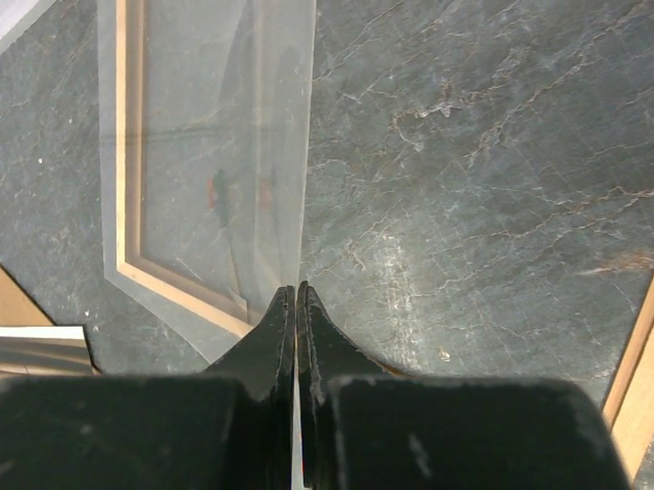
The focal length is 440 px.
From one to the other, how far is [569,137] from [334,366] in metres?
0.204

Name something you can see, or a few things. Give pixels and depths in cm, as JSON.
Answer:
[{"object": "sheet", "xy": [208, 133], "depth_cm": 37.4}]

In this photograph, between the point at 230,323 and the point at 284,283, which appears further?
the point at 230,323

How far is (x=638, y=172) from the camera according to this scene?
8.44 inches

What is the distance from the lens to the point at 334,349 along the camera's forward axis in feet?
0.297

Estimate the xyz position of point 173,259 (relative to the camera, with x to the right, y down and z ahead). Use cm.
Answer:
(-15.0, 1.4, 42.2)

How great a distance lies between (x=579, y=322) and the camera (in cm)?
23.8

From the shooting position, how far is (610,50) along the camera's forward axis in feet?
0.696

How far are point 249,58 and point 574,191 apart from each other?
0.243m

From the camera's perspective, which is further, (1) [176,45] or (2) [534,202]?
(1) [176,45]

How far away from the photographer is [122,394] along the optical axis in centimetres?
3.2

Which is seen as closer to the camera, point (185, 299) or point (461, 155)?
point (461, 155)

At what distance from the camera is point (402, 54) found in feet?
0.870

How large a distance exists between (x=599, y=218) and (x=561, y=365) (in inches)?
3.23

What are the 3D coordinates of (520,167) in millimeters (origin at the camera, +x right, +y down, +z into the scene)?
(103, -41, 241)

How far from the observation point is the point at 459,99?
252 mm

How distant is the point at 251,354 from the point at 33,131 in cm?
60.0

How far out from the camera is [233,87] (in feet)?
1.154
